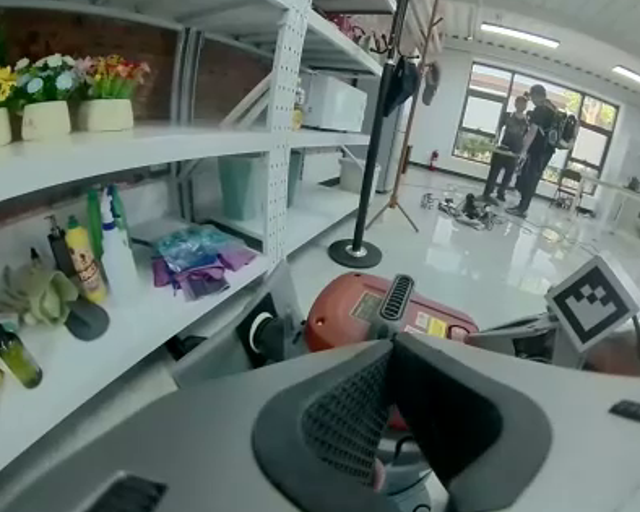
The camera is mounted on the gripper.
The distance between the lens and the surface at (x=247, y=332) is 360 mm.
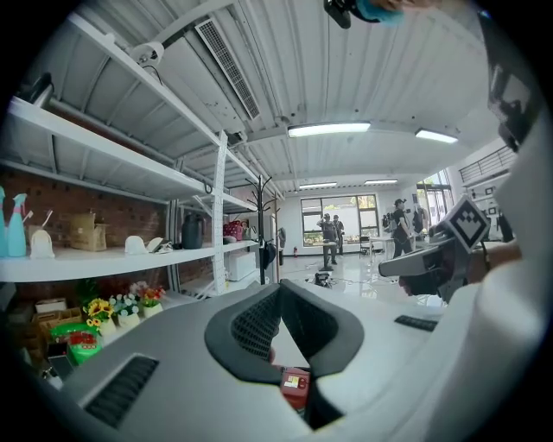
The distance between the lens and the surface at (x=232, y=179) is 1662 mm.
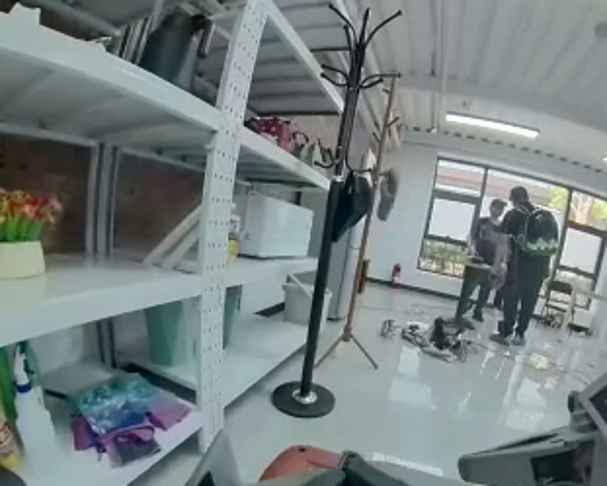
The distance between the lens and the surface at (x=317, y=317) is 1204 mm.
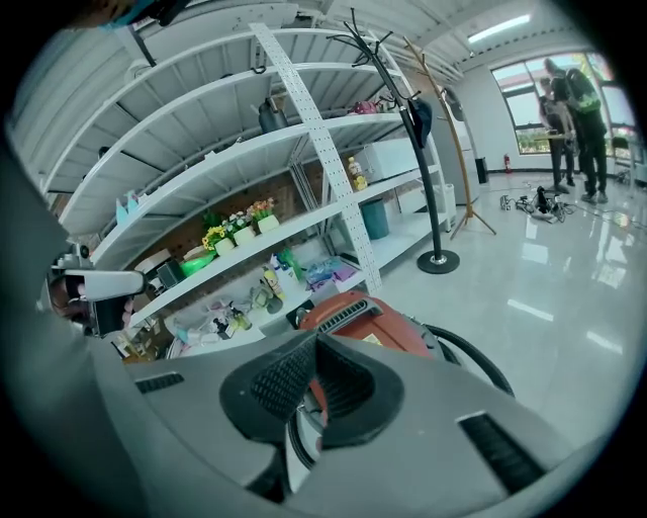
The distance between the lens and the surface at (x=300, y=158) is 1044 mm.
